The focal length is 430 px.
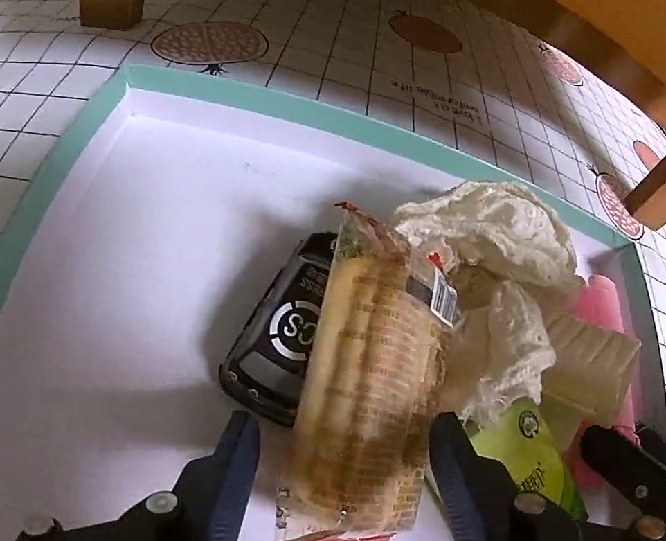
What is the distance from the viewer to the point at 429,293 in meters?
0.12

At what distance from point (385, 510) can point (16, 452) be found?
0.12m

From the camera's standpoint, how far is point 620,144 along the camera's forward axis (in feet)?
1.18

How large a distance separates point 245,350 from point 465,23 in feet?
1.34

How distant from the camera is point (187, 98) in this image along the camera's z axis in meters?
0.18

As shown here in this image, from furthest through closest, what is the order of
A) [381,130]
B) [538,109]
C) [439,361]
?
[538,109] > [381,130] > [439,361]

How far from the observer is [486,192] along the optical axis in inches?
5.88

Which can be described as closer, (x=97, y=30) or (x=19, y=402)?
(x=19, y=402)

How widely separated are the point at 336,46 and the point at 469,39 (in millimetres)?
162

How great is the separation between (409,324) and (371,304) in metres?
0.01

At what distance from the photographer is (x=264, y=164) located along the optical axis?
192mm

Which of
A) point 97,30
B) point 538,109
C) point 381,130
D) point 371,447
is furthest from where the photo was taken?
point 538,109

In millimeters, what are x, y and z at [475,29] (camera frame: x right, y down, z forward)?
(144, -252, 371)

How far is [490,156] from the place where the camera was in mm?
254

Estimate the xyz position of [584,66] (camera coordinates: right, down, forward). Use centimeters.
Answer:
(14.9, -12.8, 20.2)

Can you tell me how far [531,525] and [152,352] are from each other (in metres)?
0.13

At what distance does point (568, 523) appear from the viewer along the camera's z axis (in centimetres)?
6.1

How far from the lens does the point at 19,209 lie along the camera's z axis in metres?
0.12

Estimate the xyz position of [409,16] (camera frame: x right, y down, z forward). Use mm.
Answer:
(68, -234, 335)

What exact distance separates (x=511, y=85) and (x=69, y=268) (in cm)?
35.4

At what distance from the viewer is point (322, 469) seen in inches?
3.97

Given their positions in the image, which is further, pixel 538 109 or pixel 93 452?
pixel 538 109
